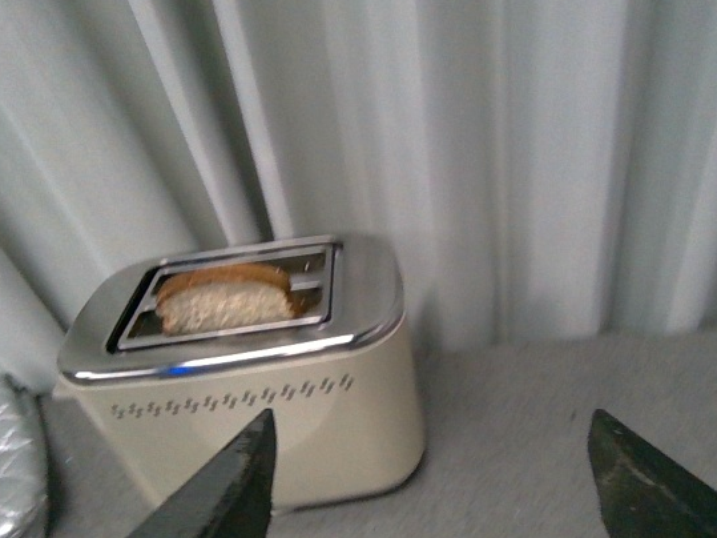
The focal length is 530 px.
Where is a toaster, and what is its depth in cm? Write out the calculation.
Position in the image: (164, 397)
Edges: (80, 405), (411, 354)
Span in the image = √((411 - 80)² + (405 - 354)²) = 335 px
Physical span ≈ 23.5 cm
Depth = focal length × physical span / span in the image = 530 × 23.5 / 335 = 37.2 cm
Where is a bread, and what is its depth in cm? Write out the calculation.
Position in the image: (226, 297)
Edges: (155, 309), (289, 286)
Span in the image = √((289 - 155)² + (309 - 286)²) = 136 px
Physical span ≈ 9.3 cm
Depth = focal length × physical span / span in the image = 530 × 9.3 / 136 = 36.2 cm
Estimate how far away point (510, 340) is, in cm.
62.7
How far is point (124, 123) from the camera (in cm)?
45.0
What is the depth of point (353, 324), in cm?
35.1
